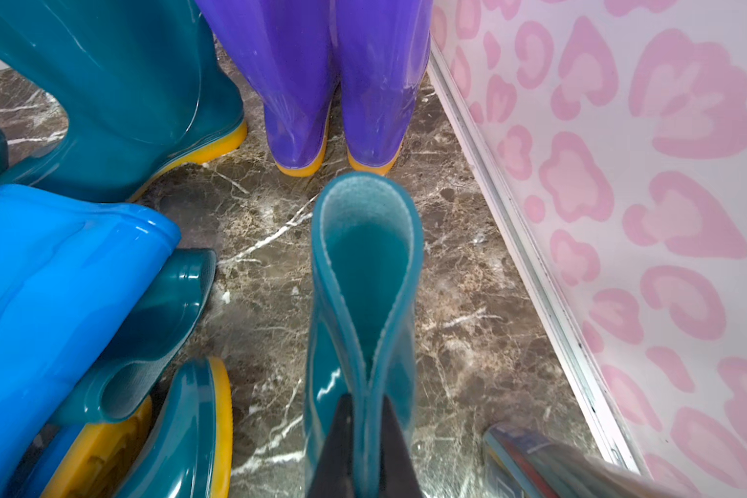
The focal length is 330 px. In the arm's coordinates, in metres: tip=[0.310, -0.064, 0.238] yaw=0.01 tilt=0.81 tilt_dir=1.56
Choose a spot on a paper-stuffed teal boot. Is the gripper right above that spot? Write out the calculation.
Paper-stuffed teal boot: at (78, 6)
Spot straight below the gripper: (361, 413)
Error right in the image ≈ -0.161 m
Error up in the image ≈ 0.185 m
Image right, in the arm's axes = (cos(yaw), sin(yaw)) = (cos(0.01), sin(0.01)) = (1.000, 0.010)
Image up, in the arm's axes = (-sin(yaw), cos(yaw)) = (-0.010, 1.000)
Move = error right × image right + error up × image up = -0.161 × (1.000, 0.010) + 0.185 × (-0.010, 1.000) = (-0.163, 0.183) m
Goal = tip + move = (0.310, -0.064) + (-0.163, 0.183) = (0.147, 0.119) m
Distance to move = √((-0.163)² + 0.183²) = 0.245 m
Lined up (within 0.02 m)? 0.245 ≥ 0.02, so no
